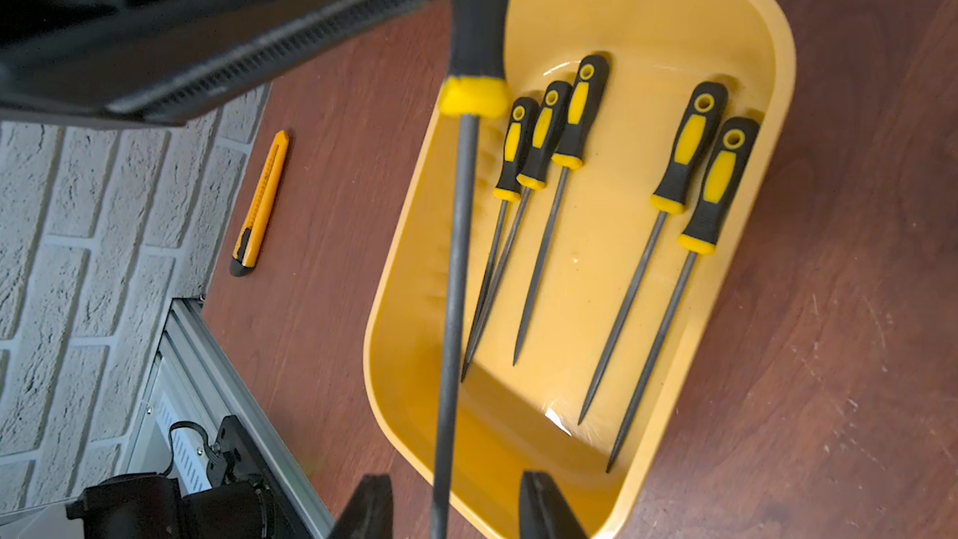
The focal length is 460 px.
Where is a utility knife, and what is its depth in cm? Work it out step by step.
Location: (260, 204)
Edge pixels: (238, 275), (284, 130)
Apparent size = sqrt((284 - 238)^2 + (275 - 130)^2) = 152 px
Real size: about 15.3 cm
Depth = focal length * real size / apparent size = 460 * 15.3 / 152 = 46.3 cm
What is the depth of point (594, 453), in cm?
24.3
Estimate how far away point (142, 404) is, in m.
0.631
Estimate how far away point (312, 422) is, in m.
0.402
